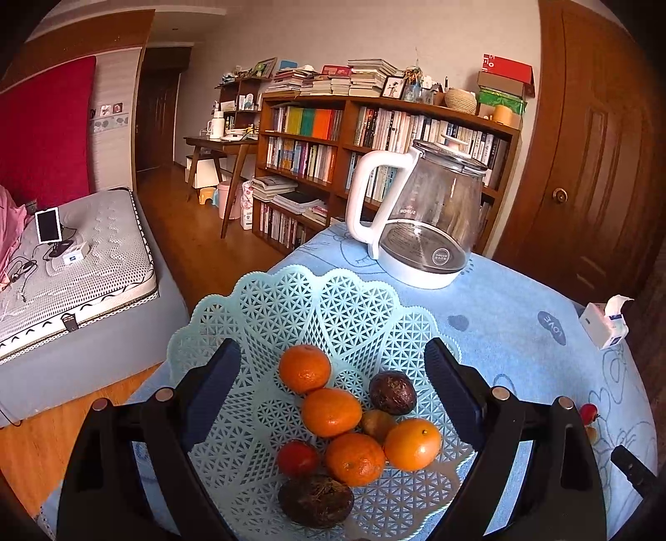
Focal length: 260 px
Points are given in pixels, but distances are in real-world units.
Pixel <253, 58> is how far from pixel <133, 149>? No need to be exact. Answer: 1.9 meters
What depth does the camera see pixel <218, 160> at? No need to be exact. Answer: 2.6 meters
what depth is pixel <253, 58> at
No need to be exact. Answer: 1.8 meters
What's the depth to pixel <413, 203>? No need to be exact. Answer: 0.3 meters
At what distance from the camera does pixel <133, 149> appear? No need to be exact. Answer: 2.3 meters
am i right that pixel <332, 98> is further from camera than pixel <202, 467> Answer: yes
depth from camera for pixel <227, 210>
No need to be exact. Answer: 1.8 meters
